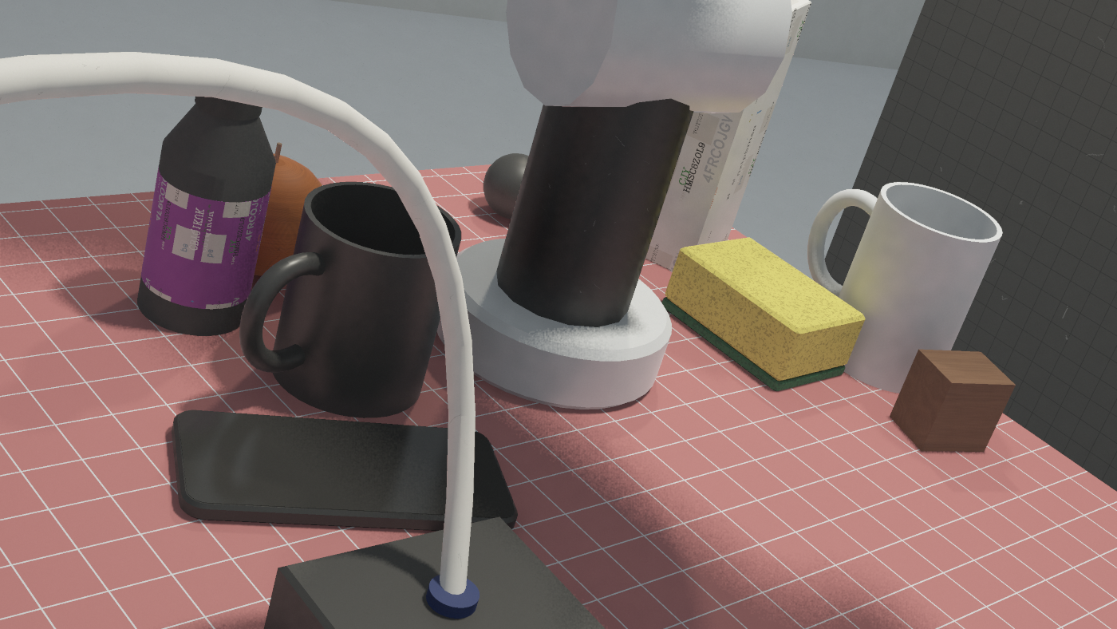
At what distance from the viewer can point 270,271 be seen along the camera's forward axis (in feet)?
2.171

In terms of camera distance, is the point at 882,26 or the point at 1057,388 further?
the point at 882,26

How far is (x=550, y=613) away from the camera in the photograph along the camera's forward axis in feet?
1.870

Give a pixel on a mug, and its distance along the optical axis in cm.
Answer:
(906,274), 84.7 cm

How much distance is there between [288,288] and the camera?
70.6 cm

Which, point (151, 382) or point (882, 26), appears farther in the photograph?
point (882, 26)

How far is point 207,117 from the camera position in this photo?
69.6 cm

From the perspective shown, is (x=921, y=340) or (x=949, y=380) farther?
(x=921, y=340)

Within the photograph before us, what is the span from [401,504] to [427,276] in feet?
0.340

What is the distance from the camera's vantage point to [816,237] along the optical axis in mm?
918

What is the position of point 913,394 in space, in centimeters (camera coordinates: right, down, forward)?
(19.0, 4.3, 83.4)

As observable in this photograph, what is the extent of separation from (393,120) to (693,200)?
2.584 m

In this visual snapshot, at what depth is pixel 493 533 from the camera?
23.75 inches

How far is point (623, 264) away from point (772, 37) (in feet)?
0.429

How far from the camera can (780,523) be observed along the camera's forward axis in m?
0.728

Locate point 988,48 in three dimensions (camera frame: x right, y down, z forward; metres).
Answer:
(0.335, -0.207, 1.214)

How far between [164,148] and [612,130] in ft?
0.669

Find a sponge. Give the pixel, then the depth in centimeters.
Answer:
[763,312], 83.8 centimeters

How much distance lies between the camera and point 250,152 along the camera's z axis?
703 mm
